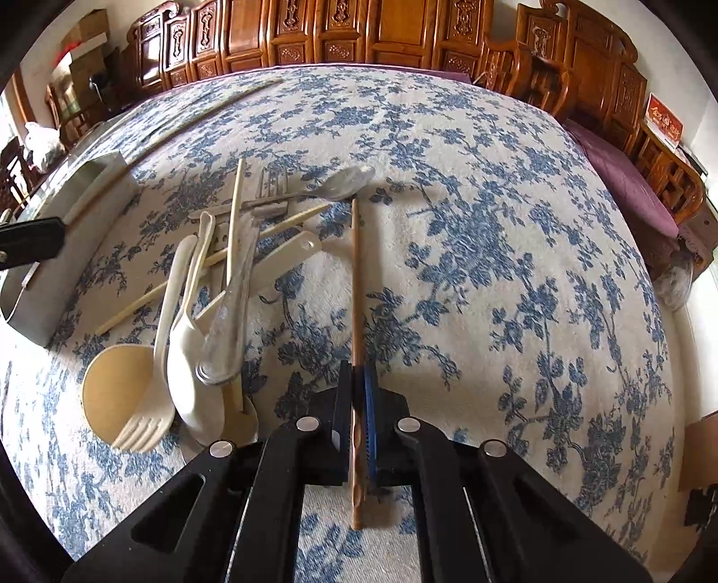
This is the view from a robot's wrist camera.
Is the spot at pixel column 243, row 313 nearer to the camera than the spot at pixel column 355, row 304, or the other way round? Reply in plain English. The spot at pixel column 243, row 313 sits closer.
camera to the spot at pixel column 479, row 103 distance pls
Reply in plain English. Maybe 12.7 in.
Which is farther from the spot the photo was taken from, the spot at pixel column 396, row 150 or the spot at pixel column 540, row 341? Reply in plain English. The spot at pixel column 396, row 150 is the farther one.
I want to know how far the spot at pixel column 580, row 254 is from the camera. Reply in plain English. It's 6.8 in away.
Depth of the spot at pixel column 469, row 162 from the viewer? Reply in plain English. The camera is 8.8 in from the spot at pixel column 469, row 162.
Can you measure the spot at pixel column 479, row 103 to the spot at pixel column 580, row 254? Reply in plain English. About 12.4 in apart.
